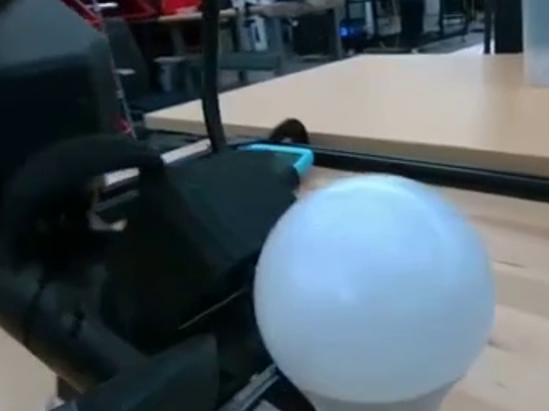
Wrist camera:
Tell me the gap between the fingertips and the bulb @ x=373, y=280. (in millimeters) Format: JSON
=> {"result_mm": 17}
